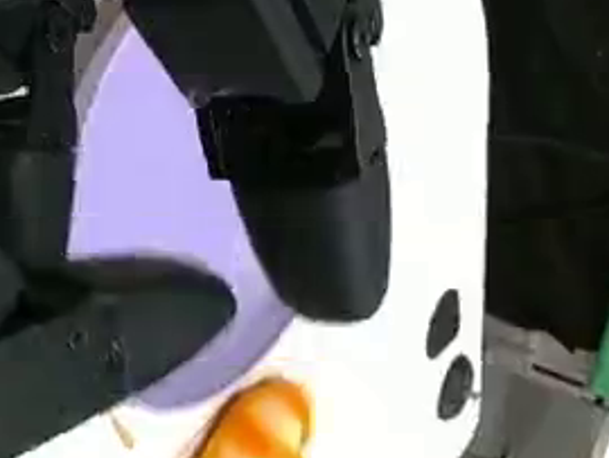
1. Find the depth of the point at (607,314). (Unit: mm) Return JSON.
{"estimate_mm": 1043}
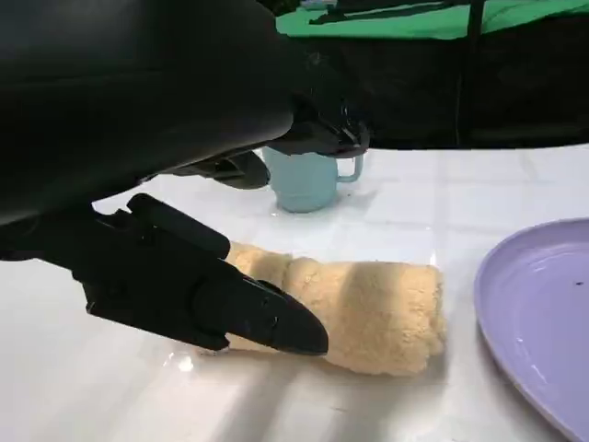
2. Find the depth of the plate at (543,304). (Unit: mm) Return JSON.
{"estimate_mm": 232}
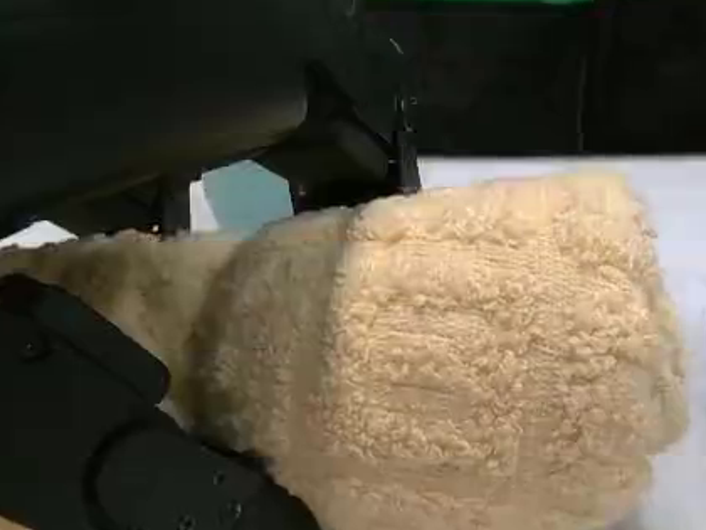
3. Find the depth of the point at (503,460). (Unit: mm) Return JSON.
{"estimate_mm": 96}
